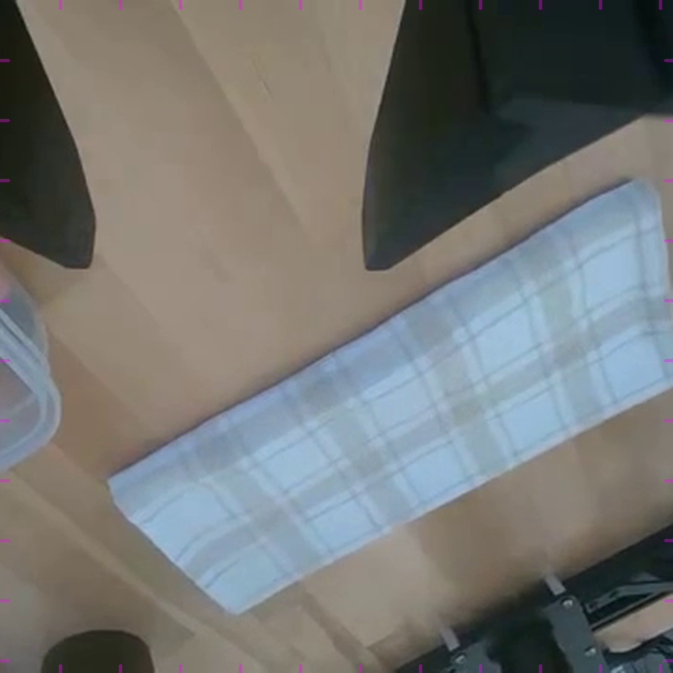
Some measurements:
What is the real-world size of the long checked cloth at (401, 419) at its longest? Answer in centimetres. approximately 35.7 centimeters
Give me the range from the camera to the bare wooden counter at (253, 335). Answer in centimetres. approximately 34.7 centimeters
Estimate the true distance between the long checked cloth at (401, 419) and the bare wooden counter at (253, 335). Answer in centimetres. approximately 11.1 centimeters
